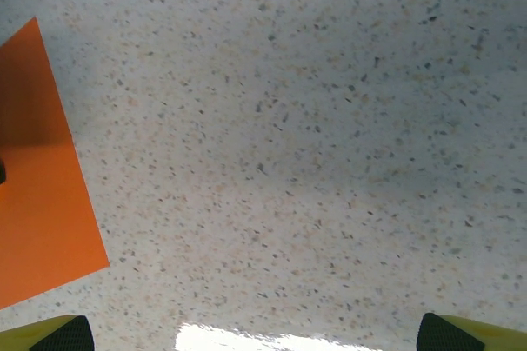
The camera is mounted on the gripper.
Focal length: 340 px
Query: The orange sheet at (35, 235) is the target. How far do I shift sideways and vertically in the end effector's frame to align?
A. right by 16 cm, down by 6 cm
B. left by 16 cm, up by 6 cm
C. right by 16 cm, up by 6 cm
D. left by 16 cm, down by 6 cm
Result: D
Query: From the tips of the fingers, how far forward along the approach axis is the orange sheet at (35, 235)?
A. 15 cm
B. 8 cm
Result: A
